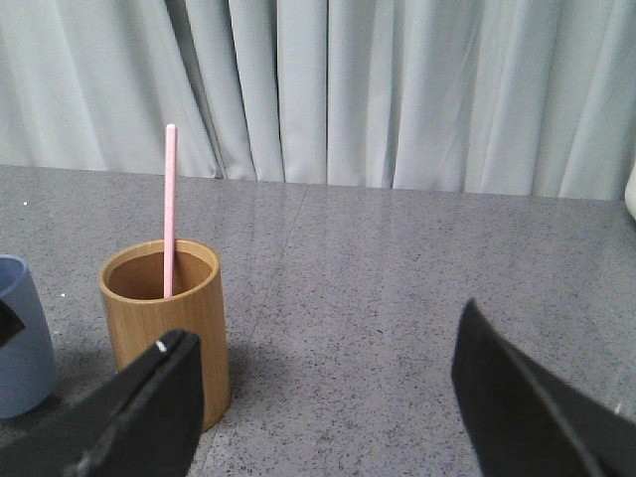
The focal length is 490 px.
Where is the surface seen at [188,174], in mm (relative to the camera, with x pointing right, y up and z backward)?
(-216, 90, -838)

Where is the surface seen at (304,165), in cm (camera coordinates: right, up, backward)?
(-1.7, 10.1, -80.2)

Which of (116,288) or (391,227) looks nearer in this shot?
(116,288)

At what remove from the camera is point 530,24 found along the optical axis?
25.90 inches

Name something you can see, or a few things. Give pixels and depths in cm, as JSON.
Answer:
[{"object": "chopstick", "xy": [170, 208], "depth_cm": 36.5}]

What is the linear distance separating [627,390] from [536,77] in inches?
17.44

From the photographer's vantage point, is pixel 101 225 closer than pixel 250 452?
No

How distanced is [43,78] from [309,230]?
0.516 metres

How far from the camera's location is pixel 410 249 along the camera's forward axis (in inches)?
24.60

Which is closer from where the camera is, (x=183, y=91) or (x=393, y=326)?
(x=393, y=326)

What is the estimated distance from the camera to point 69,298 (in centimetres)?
52.9

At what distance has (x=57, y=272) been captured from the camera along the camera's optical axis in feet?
1.885

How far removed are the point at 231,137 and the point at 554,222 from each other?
0.501 m

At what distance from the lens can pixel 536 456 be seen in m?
0.076

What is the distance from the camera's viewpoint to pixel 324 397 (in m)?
0.409

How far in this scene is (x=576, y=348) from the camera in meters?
0.466

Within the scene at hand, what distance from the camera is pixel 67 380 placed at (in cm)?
42.4

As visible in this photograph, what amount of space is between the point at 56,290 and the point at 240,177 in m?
0.359
